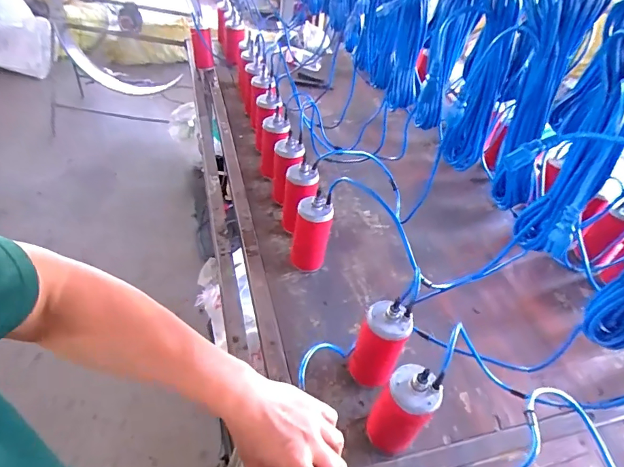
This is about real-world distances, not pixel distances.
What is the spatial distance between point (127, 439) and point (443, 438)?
116.8 cm

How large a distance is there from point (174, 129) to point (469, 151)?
1876 mm

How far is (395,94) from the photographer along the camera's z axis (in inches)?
36.37

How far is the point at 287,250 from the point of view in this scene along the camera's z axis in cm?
100.8

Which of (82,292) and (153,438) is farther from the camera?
(153,438)

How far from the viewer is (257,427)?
449 mm

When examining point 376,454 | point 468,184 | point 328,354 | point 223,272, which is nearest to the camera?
point 376,454

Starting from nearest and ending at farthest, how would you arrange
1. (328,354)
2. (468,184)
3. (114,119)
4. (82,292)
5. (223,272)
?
1. (82,292)
2. (328,354)
3. (223,272)
4. (468,184)
5. (114,119)

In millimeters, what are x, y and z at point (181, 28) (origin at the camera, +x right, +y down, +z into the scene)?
(-705, -1108, 2253)

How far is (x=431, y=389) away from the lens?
0.595m

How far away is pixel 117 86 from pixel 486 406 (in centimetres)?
254.3

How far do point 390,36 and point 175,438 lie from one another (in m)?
1.404

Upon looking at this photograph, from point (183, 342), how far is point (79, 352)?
0.102 m

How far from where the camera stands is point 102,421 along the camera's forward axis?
57.71 inches

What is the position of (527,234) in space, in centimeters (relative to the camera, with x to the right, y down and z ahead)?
(32.2, 0.2, 62.5)

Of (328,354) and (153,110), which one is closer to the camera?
(328,354)

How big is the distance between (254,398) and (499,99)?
0.586m

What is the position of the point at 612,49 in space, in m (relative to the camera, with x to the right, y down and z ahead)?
(0.325, -0.199, 0.452)

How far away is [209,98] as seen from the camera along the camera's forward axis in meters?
1.717

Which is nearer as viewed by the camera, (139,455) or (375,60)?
(375,60)

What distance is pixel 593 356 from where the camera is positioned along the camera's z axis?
2.878ft

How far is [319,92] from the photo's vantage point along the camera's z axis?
1.665m

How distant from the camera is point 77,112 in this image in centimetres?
228.8
